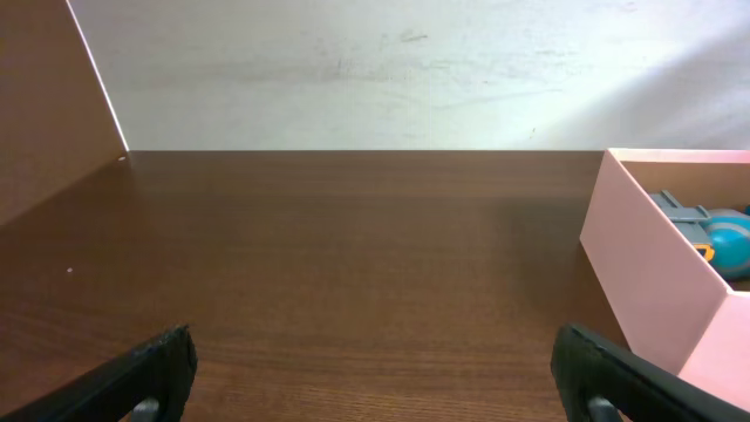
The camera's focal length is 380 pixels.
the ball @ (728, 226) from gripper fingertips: 36 cm
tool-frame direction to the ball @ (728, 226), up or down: down
